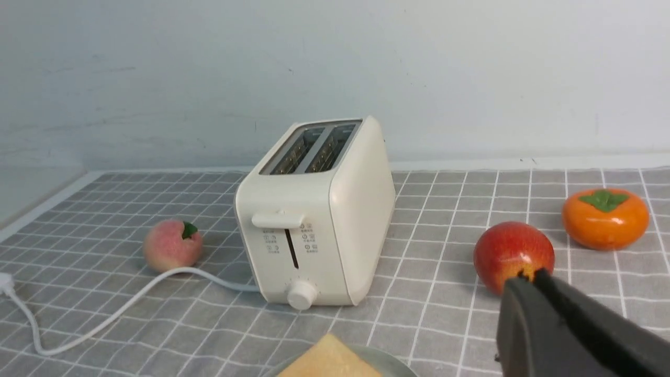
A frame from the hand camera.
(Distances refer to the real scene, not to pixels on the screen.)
Q: I want to know how far pixel [346, 315] is from pixel [199, 32]. Tell me briefly.
A: Looks like 63.6 cm.
Q: How far back from the lens is pixel [199, 32]? Tell me briefly.
A: 90.3 cm or so.
Q: the depth at pixel [281, 23]? Tell me briefly.
A: Roughly 83.6 cm from the viewpoint.
Q: Need depth of pixel [377, 67] from the camera. Tell me briefly.
A: Around 81.7 cm.
Q: Is the distance from the camera to pixel [469, 67] greater than the distance to pixel [346, 315]?
A: yes
